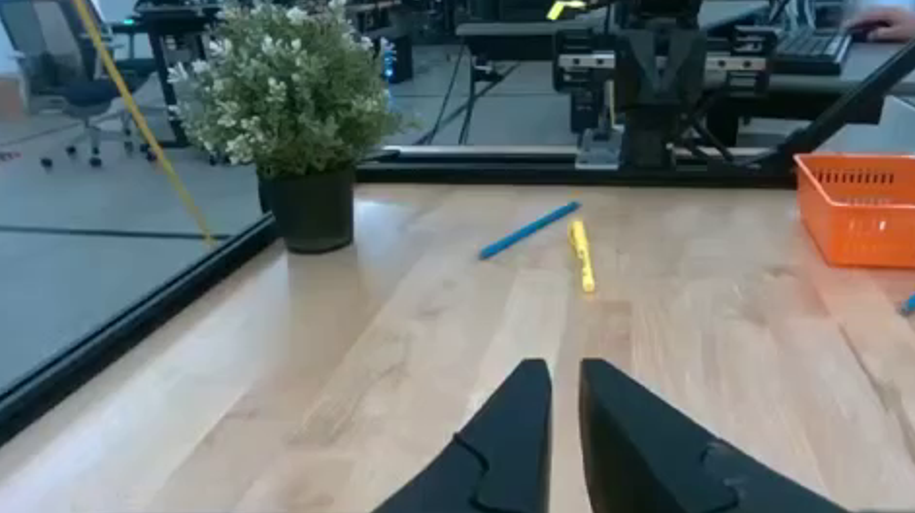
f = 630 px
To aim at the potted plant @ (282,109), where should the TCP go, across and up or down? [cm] Left: 18.6 centimetres and up: 1.5 centimetres.
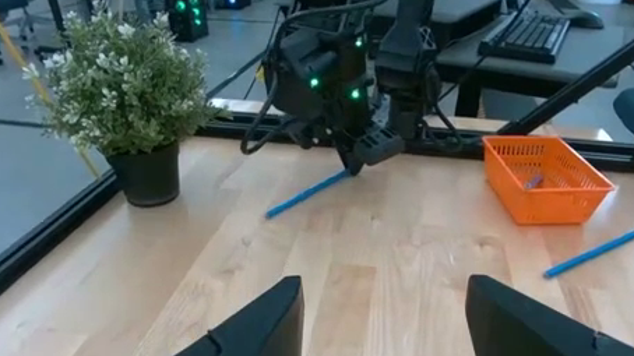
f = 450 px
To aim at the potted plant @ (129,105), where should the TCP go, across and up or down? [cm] Left: 23.2 centimetres and up: 1.0 centimetres.
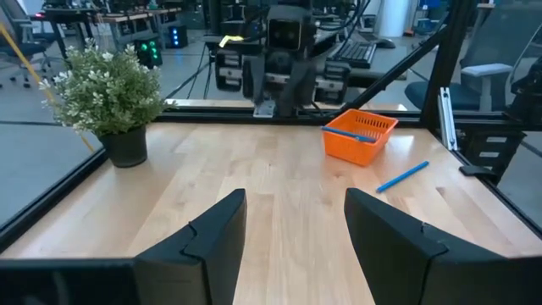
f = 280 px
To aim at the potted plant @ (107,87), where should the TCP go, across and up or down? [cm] Left: 27.0 centimetres and up: 0.9 centimetres.
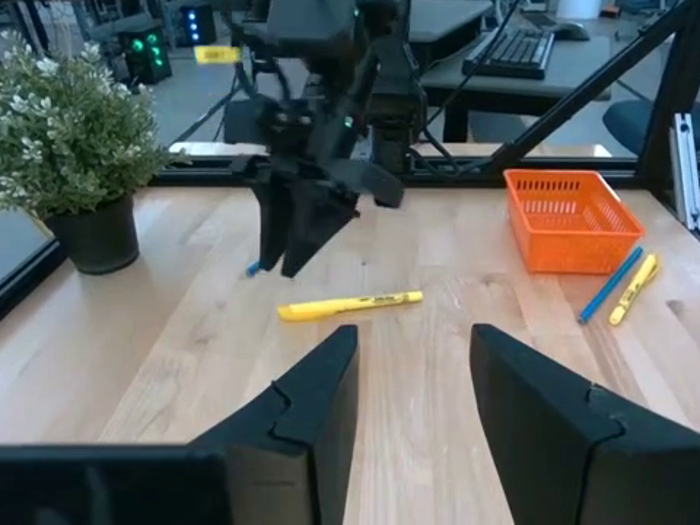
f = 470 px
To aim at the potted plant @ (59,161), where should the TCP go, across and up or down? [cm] Left: 27.5 centimetres and up: 0.5 centimetres.
